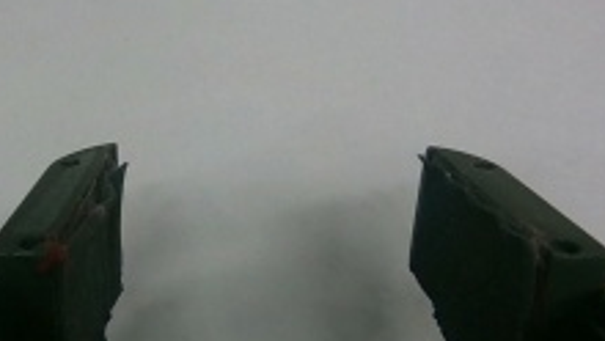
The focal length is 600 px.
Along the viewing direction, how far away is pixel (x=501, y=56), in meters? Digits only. 0.160
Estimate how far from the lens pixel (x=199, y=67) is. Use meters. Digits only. 0.149
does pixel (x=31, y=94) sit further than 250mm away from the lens nope
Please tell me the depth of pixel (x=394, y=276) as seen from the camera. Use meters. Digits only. 0.123
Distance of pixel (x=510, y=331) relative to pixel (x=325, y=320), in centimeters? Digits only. 4.7
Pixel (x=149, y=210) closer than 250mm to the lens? yep
